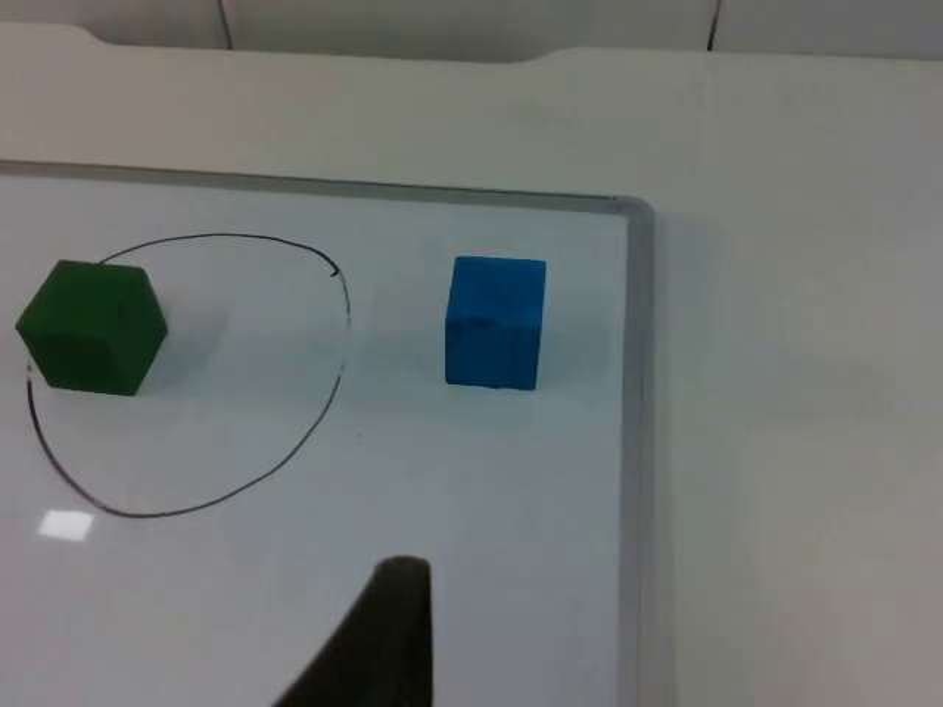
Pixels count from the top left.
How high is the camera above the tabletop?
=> It's 36.9 cm up.
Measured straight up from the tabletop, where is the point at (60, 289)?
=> Its height is 5.3 cm.
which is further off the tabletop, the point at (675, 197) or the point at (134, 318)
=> It's the point at (134, 318).
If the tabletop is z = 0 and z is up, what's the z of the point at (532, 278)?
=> It's 5.4 cm up.
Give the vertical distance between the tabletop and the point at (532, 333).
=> It's 4.8 cm up.
